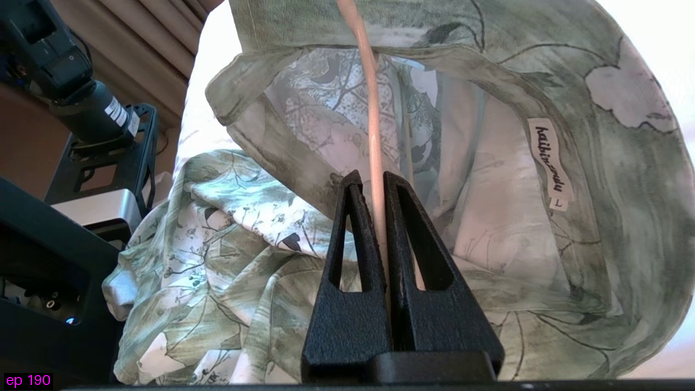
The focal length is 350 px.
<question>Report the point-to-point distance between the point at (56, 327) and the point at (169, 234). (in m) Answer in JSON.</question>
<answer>{"estimate_m": 0.130}</answer>
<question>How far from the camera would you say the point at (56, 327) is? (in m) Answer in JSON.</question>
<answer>{"estimate_m": 0.332}</answer>
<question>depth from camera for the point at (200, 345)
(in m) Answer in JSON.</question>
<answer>{"estimate_m": 0.290}</answer>
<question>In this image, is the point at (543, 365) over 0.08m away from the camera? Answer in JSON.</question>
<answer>{"estimate": true}</answer>
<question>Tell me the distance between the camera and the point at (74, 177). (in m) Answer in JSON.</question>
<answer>{"estimate_m": 0.539}</answer>
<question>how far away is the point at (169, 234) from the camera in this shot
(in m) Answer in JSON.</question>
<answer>{"estimate_m": 0.379}</answer>
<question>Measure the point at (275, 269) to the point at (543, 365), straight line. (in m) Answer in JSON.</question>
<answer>{"estimate_m": 0.215}</answer>
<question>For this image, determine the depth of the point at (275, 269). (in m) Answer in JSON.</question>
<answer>{"estimate_m": 0.312}</answer>
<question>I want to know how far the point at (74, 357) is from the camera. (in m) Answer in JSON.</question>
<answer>{"estimate_m": 0.345}</answer>
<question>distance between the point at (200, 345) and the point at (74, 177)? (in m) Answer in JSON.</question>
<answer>{"estimate_m": 0.422}</answer>
